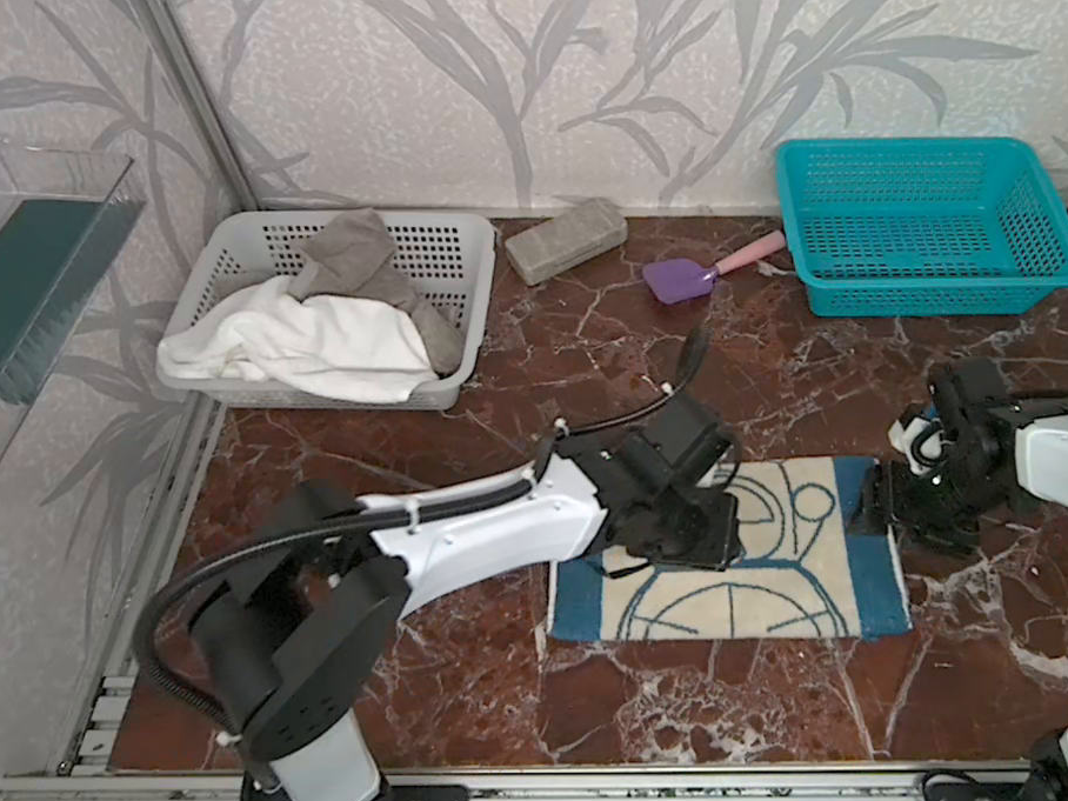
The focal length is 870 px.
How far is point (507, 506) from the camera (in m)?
0.557
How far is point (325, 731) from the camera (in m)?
0.493
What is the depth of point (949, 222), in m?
1.234
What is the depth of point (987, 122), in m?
1.184
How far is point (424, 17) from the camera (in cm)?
104.6
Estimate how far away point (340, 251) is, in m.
1.072
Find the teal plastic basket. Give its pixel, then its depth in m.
(875, 225), 1.234 m
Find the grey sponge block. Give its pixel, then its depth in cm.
(592, 227), 119.1 cm
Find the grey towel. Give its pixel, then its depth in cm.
(351, 252), 106.6 cm
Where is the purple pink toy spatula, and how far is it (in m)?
(672, 280), 1.180 m
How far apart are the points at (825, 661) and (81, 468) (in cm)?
79.4
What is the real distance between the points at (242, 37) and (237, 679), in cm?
83.6
